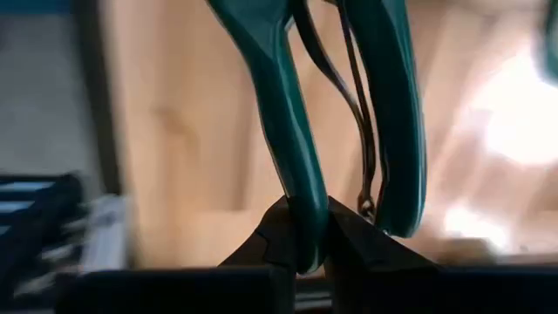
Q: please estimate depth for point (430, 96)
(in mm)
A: 232 millimetres.
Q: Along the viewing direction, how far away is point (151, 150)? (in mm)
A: 213 millimetres.
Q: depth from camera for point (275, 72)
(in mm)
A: 70 millimetres.
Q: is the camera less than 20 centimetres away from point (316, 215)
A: Yes.
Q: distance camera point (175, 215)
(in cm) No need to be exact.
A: 24 centimetres.
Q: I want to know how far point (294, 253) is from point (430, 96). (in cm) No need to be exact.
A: 22 centimetres.
